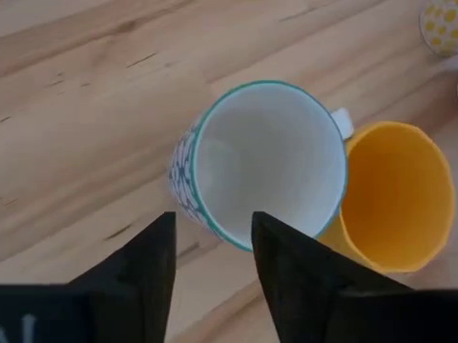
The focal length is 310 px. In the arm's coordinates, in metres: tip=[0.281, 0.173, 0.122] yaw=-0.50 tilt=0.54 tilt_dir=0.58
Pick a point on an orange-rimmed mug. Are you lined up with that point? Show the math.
Orange-rimmed mug: at (389, 229)
Going straight down, the gripper lands at: (155, 220)
Gap right in the image ≈ 0.154 m
Gap up in the image ≈ -0.007 m
Image right, in the arm's axes = (cos(yaw), sin(yaw)) = (cos(-0.50), sin(-0.50)) = (0.878, -0.479)
Image up, in the arm's axes = (-sin(yaw), cos(yaw)) = (0.479, 0.878)
Move = gap right × image right + gap up × image up = 0.154 × (0.878, -0.479) + (-0.007) × (0.479, 0.878) = (0.132, -0.080) m
Goal = tip + move = (0.281, 0.173) + (0.132, -0.080) = (0.413, 0.093) m
Distance to move = √(0.132² + (-0.080)²) = 0.154 m
Lined up (within 0.02 m)? 0.154 ≥ 0.02, so no
